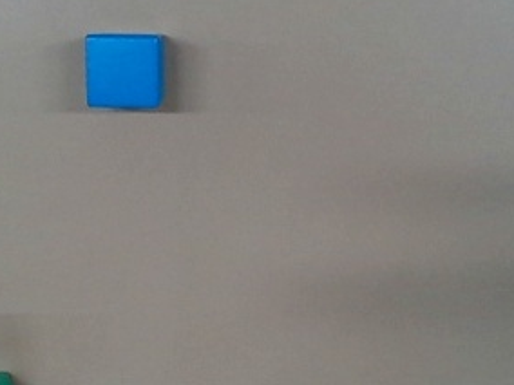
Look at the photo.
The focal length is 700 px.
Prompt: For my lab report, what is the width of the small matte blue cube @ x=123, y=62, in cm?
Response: Best guess: 5.2cm.

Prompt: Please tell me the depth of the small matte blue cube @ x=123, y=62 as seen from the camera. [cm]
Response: It's roughly 48.0cm from the lens.

